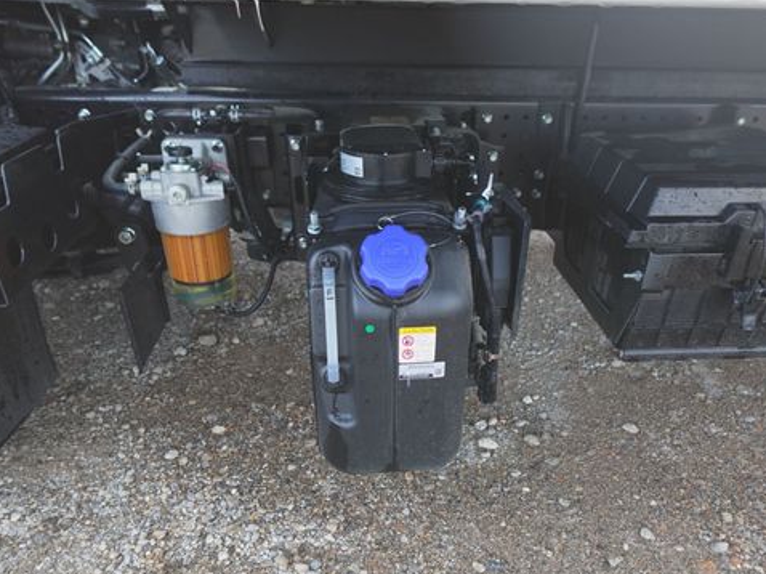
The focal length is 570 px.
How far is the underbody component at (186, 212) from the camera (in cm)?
88.5
